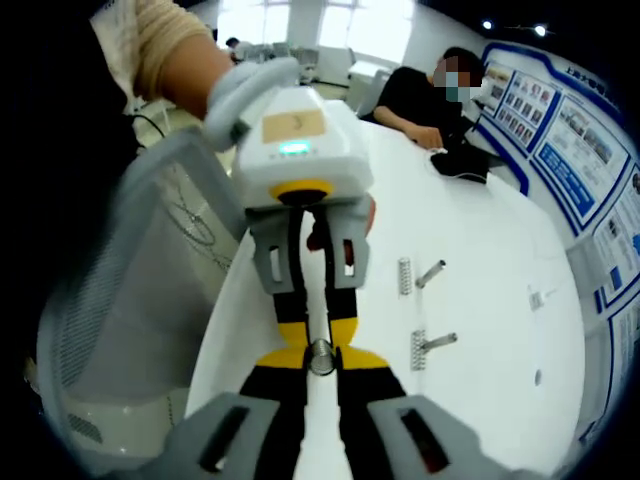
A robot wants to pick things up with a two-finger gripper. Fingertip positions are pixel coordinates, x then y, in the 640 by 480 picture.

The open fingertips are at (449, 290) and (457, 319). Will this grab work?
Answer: No

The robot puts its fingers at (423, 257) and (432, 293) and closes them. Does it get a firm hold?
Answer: Yes

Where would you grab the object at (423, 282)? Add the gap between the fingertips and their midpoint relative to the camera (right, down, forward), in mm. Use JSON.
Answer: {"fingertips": [[428, 264], [432, 286]], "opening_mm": 32, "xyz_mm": [140, 35, 249]}

